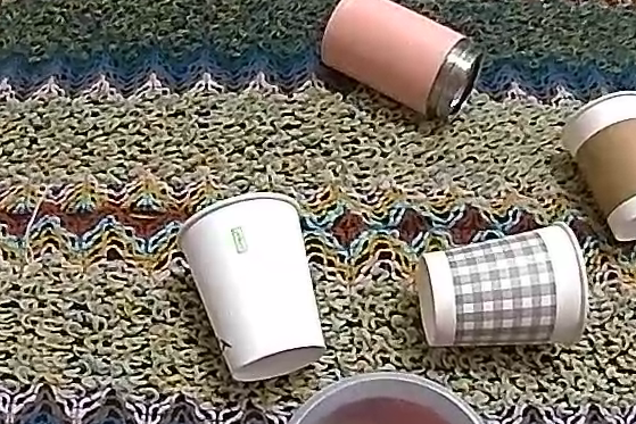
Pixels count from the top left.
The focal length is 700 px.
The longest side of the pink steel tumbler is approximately 4.4 inches.
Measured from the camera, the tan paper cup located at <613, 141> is 16.0 inches away.
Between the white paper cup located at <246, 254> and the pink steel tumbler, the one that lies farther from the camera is the pink steel tumbler.
